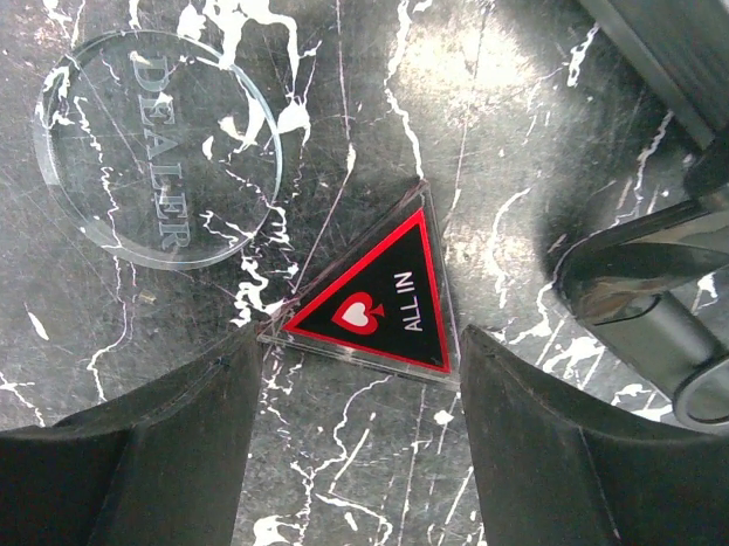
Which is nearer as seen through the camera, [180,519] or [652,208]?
[180,519]

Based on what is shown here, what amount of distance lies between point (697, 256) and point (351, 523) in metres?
0.163

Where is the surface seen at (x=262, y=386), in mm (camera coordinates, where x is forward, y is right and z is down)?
(163, -36, 40)

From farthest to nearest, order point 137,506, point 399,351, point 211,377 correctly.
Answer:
point 399,351, point 211,377, point 137,506

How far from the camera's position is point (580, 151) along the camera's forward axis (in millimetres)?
135

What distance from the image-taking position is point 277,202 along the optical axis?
13.7 cm

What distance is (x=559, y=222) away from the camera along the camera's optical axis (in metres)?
0.143

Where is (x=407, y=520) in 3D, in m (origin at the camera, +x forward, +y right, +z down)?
(0.194, 0.018, 0.106)

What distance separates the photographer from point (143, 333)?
15.2cm

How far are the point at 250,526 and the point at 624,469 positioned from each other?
0.588 feet

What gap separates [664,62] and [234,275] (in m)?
0.127

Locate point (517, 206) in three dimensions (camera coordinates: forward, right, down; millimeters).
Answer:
(141, 47, -20)

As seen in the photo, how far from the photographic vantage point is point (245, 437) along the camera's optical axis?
12.2cm

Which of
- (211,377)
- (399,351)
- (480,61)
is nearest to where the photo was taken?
(211,377)

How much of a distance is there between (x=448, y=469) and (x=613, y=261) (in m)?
0.107

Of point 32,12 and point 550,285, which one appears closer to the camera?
point 32,12

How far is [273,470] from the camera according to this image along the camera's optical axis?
0.587 ft

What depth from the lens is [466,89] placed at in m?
0.127

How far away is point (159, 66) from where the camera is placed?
12.0 cm

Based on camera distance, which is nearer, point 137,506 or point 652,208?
point 137,506

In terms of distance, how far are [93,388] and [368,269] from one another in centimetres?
10.7

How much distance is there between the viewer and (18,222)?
0.135 meters

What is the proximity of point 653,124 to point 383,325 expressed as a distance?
0.326ft
